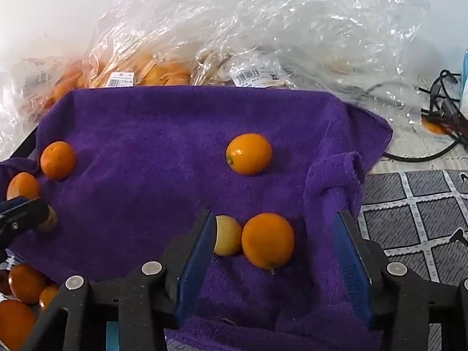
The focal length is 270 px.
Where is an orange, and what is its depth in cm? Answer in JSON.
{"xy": [267, 233], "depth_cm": 14.4}
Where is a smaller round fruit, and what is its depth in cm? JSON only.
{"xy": [228, 243], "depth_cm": 15.0}
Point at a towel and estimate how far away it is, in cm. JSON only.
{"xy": [150, 148], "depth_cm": 23.8}
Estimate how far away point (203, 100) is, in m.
0.26
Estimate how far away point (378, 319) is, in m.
0.06
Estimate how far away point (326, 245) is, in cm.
13.8
